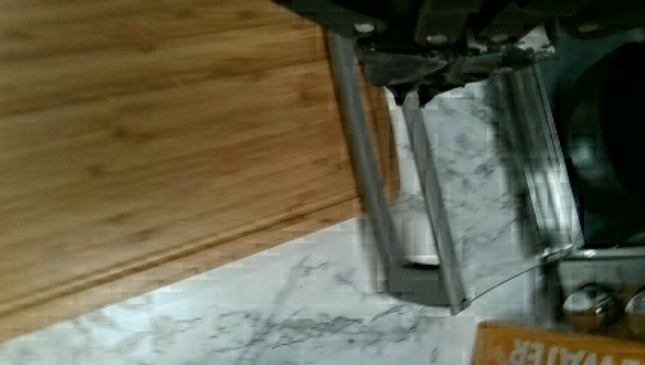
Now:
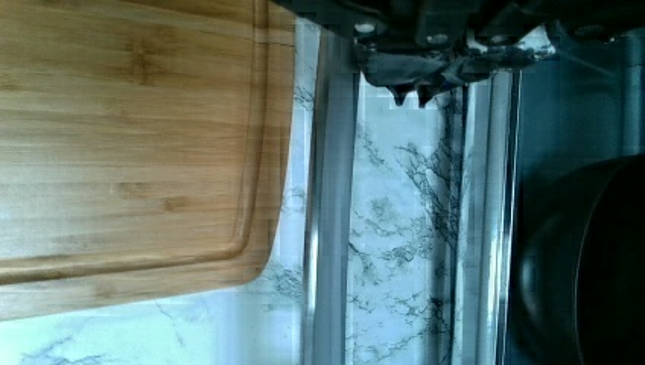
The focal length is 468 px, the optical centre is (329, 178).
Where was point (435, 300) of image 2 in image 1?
[519, 195]
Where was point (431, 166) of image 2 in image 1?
[487, 104]
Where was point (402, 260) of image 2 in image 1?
[487, 172]
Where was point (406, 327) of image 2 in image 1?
[504, 217]
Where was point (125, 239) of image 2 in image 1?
[325, 190]
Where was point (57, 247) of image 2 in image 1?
[295, 200]
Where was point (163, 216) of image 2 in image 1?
[339, 174]
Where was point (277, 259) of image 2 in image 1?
[404, 189]
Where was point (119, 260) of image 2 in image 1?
[325, 202]
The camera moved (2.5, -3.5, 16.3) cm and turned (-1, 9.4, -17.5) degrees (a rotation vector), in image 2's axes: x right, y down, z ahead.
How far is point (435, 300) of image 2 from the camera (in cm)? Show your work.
Match in image 1: (519, 195)
Lens distortion: small
With the camera's turn undone = (519, 195) rotated by (1, -9.4, 17.5) degrees = (424, 229)
Parallax in y = 229 - 300 = -71 px
Pixels from centre = 229 - 178 = 51 px
Depth = (focal length * move down - pixels from centre * move ahead) / parallax = (468 * (-3.5) - 51 * 16.3) / (-71) = (-1638 - 831.3) / (-71) = -2469.3 / (-71) = 34.8 cm
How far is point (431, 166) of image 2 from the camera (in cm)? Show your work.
Match in image 1: (487, 104)
Lens distortion: small
With the camera's turn undone = (487, 104) rotated by (1, -9.4, 17.5) degrees = (422, 137)
Parallax in y = 137 - 166 = -29 px
Pixels from centre = 137 - 178 = -41 px
Depth = (focal length * move down - pixels from centre * move ahead) / parallax = (468 * (-3.5) - (-41) * 16.3) / (-29) = (-1638 - (-668.3)) / (-29) = -969.7 / (-29) = 33.4 cm
